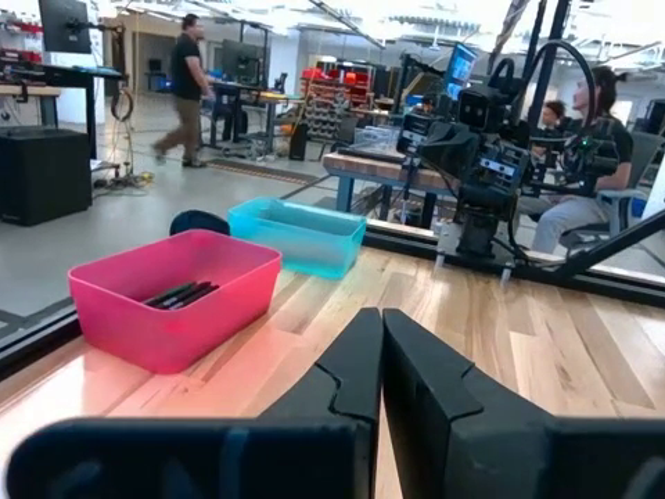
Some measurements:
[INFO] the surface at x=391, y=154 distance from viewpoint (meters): 1.9
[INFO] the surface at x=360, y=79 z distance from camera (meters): 4.7
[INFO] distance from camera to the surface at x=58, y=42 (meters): 3.5
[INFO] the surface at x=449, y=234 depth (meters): 0.8
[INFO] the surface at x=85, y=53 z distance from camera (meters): 3.7
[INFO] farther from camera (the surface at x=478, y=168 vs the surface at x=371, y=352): surface at x=478, y=168
